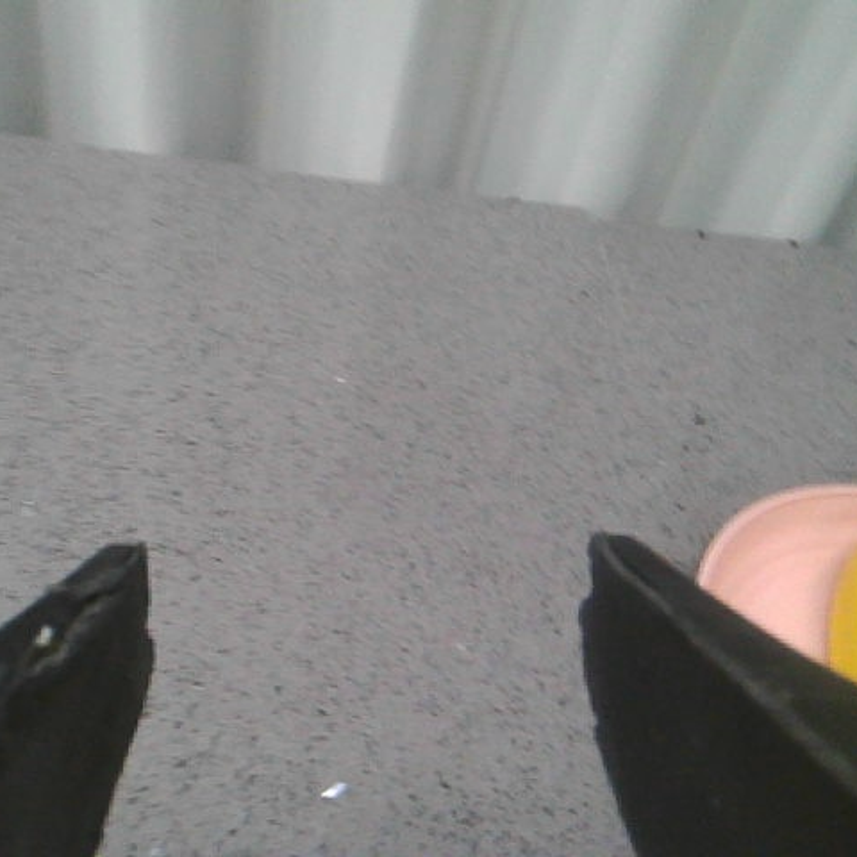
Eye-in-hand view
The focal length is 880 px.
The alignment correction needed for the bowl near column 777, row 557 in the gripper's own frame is 0.169 m to the right and 0.117 m down.
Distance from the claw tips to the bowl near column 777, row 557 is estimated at 0.296 m.
